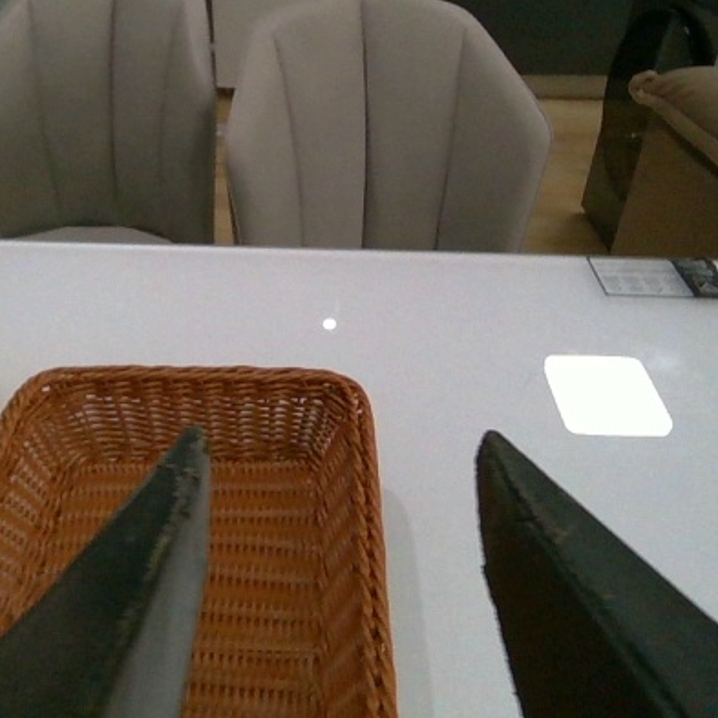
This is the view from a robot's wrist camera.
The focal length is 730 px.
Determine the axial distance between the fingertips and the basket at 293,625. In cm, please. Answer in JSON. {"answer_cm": 19.3}
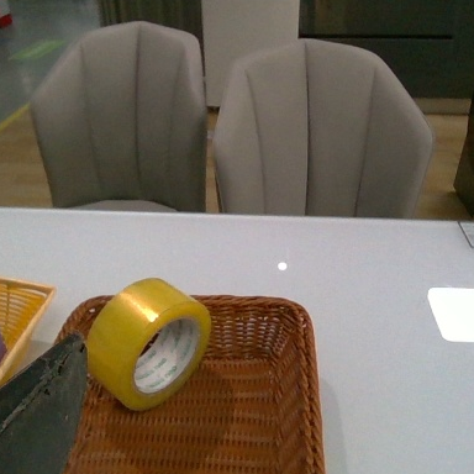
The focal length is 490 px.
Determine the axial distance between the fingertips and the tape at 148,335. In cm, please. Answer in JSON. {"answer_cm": 24.4}
